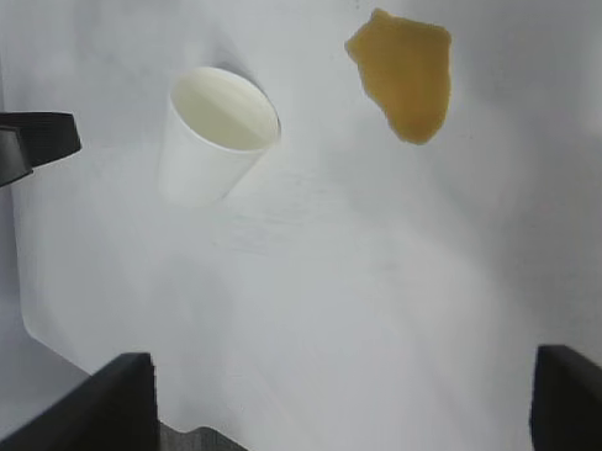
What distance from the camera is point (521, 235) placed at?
30.4 centimetres

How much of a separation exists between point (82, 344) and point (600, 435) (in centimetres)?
63.1

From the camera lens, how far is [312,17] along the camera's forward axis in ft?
1.283

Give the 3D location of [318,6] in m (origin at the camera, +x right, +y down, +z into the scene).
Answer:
(0.011, -0.133, 0.387)

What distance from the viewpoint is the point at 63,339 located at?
27.10 inches

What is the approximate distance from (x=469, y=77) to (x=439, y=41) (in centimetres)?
2.7

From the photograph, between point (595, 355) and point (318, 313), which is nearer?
point (595, 355)

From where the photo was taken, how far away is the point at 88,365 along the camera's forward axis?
2.076 ft

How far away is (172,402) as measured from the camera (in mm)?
546

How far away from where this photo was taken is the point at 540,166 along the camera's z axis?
0.295 m

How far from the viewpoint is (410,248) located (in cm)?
35.1

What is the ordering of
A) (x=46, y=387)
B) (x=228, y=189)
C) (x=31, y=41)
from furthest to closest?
1. (x=46, y=387)
2. (x=31, y=41)
3. (x=228, y=189)

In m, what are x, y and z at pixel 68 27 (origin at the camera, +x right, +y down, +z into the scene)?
(-0.217, -0.185, 0.612)

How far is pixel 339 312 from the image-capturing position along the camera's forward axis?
39.2cm

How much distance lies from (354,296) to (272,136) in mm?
115

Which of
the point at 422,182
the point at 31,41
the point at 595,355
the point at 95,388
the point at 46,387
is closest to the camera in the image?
the point at 95,388

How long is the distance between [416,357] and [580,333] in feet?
0.313

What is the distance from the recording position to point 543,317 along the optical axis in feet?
0.980

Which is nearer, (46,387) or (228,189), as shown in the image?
(228,189)

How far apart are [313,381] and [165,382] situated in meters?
0.186

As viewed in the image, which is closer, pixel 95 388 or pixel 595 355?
pixel 95 388

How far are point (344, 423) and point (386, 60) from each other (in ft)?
0.728

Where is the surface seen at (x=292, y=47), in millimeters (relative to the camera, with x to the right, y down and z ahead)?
(-5, -113, 405)
